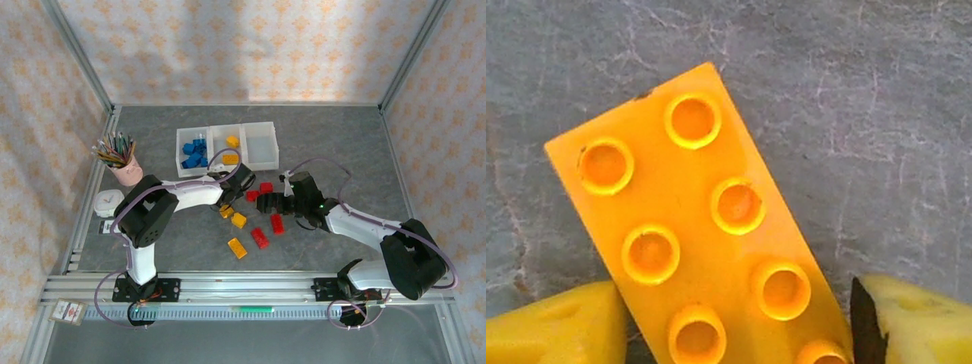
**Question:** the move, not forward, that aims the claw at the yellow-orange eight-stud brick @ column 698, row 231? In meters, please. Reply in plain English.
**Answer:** Slide 0.008 m left and 0.018 m up.

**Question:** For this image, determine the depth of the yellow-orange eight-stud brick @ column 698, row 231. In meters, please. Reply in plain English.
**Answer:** It's roughly 0.085 m from the lens.

